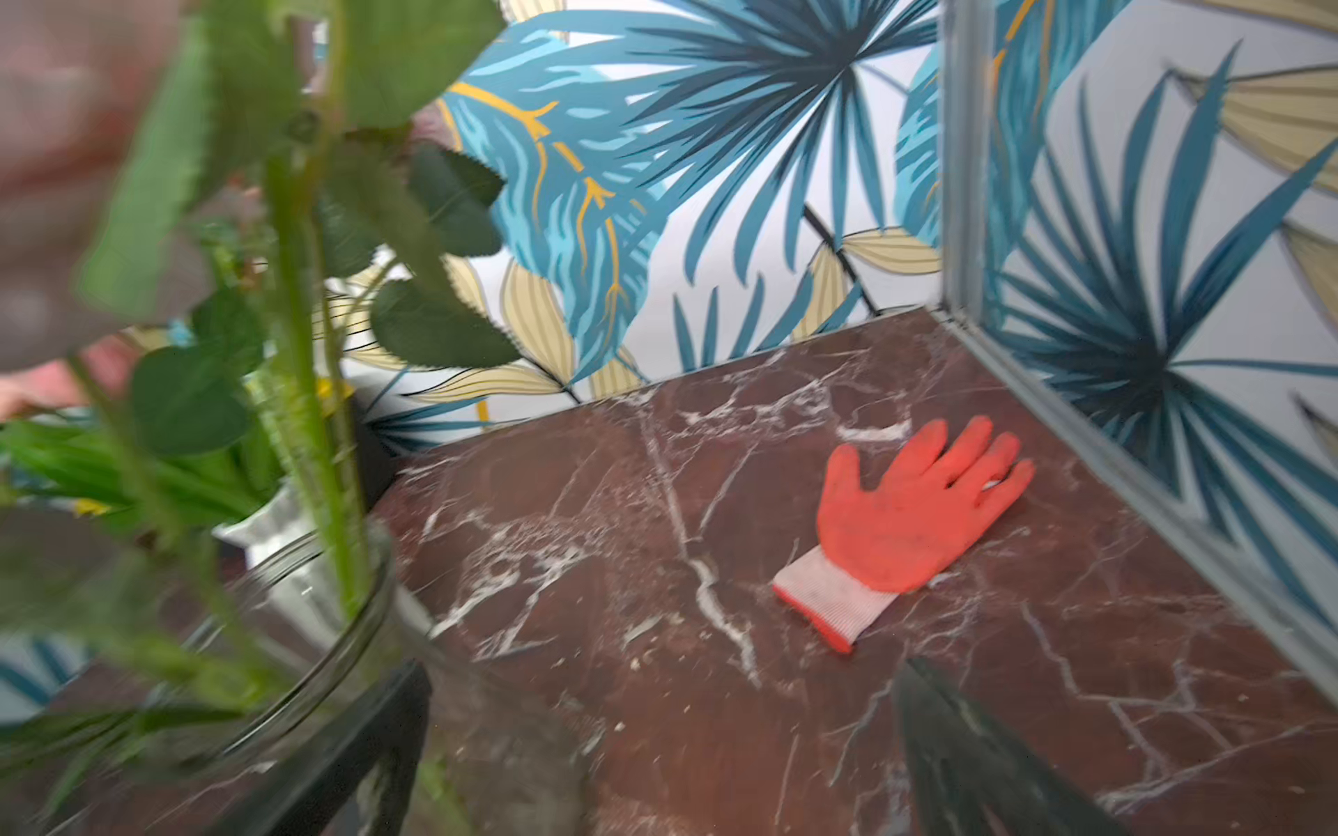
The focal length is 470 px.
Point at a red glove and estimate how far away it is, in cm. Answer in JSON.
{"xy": [894, 532], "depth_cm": 35.7}
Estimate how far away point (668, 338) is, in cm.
66.7
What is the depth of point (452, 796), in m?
0.238
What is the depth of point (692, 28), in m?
0.487
